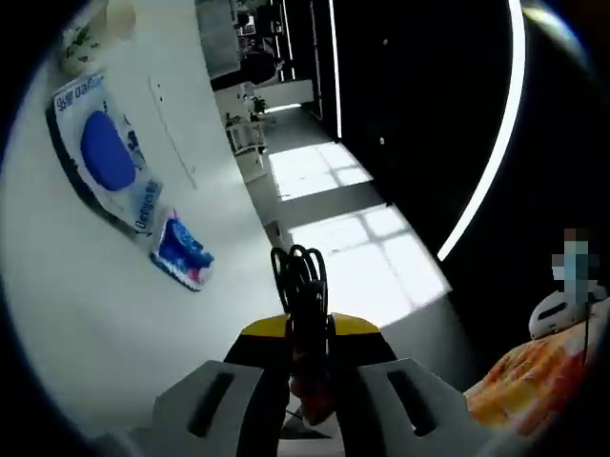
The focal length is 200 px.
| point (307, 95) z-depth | 475 cm |
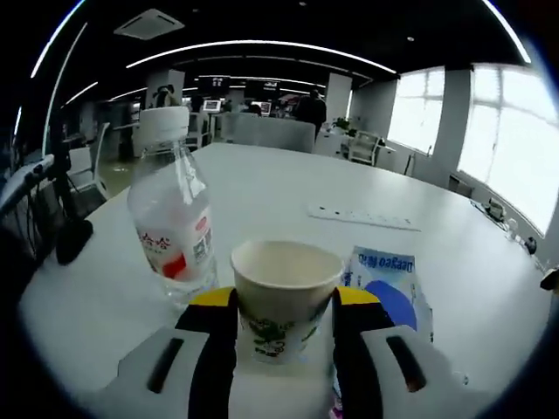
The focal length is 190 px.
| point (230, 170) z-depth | 51 cm |
